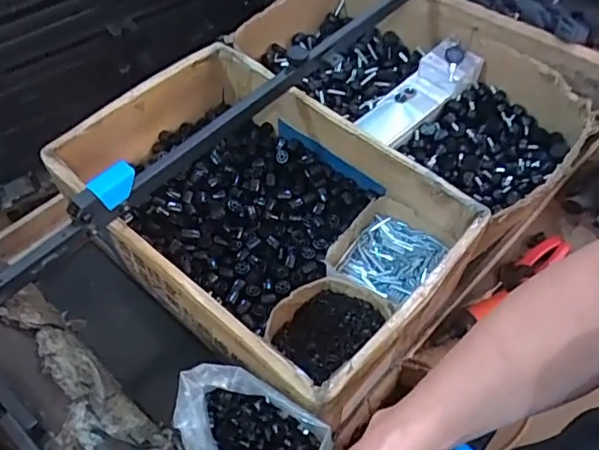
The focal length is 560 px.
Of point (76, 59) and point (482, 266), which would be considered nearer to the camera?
point (482, 266)

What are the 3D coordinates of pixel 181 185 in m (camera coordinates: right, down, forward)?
(-0.187, -0.062, 0.890)

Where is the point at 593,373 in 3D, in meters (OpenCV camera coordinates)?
(0.222, 0.112, 0.423)

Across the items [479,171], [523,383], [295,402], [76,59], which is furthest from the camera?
[76,59]

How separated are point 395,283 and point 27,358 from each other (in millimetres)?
483

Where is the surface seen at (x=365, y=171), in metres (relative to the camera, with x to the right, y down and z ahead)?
(0.100, -0.081, 0.851)

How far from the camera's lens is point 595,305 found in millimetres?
402

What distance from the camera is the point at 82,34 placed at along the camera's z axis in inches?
61.19

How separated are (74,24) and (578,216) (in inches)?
52.58

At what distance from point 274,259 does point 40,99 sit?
3.623ft

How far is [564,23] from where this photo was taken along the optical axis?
0.888m

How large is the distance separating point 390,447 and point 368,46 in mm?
876

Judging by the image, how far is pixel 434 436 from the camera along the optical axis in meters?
0.423

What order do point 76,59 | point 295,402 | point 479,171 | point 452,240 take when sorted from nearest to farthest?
point 295,402
point 452,240
point 479,171
point 76,59

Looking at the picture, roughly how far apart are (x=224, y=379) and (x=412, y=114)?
604 mm

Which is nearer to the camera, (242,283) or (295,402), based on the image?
(295,402)

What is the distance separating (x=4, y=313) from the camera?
62.1cm

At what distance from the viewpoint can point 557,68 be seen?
3.010 ft

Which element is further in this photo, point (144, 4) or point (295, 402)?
point (144, 4)

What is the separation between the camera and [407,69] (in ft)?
3.625

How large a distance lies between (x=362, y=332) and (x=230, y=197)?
12.01 inches

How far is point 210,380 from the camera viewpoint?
0.614 meters

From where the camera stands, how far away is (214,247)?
84.8 cm
